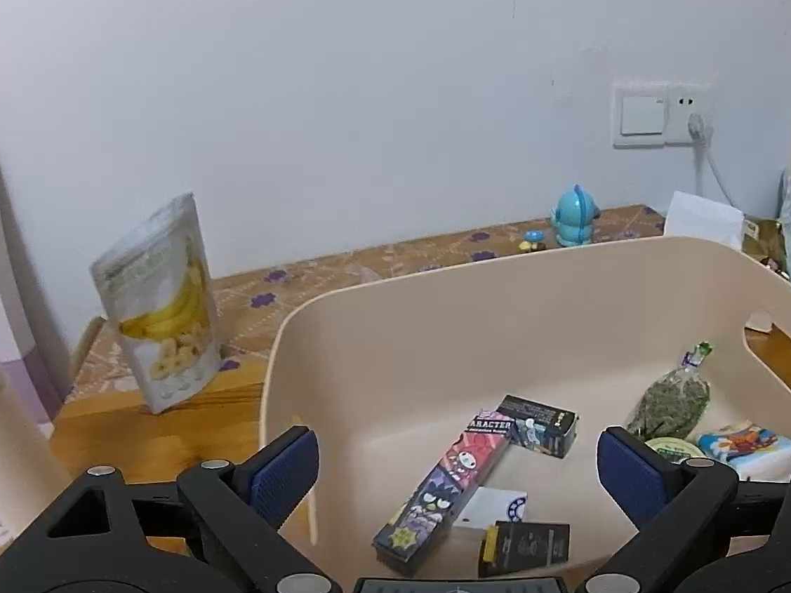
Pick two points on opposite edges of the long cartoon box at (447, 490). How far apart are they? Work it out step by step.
Real size ≈ 2.7 cm
Edge pixels: (428, 473), (465, 505)
Apparent size = √((465 - 428)² + (505 - 473)²) = 49 px
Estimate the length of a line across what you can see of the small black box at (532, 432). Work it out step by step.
Real size ≈ 3.1 cm
Edge pixels: (528, 448), (541, 404)
Apparent size = √((541 - 528)² + (448 - 404)²) = 46 px
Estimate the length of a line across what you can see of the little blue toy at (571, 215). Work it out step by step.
Real size ≈ 4.9 cm
Edge pixels: (552, 210), (594, 221)
Apparent size = √((594 - 552)² + (221 - 210)²) = 43 px
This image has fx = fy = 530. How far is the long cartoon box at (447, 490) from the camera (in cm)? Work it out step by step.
Depth = focal length · real size / apparent size = 530 · 2.7 / 49 = 29.2 cm
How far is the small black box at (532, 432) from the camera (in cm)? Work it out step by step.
Depth = focal length · real size / apparent size = 530 · 3.1 / 46 = 35.7 cm
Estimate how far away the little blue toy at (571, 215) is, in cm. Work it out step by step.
Depth = focal length · real size / apparent size = 530 · 4.9 / 43 = 60.4 cm
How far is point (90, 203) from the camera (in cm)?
50.4
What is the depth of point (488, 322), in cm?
34.0
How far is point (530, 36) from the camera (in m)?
0.56
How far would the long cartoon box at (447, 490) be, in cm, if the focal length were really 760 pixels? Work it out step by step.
Depth = focal length · real size / apparent size = 760 · 2.7 / 49 = 41.9 cm
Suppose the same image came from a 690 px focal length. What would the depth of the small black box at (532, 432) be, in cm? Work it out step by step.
Depth = focal length · real size / apparent size = 690 · 3.1 / 46 = 46.5 cm
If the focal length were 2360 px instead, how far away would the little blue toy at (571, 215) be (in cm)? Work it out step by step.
Depth = focal length · real size / apparent size = 2360 · 4.9 / 43 = 268.9 cm
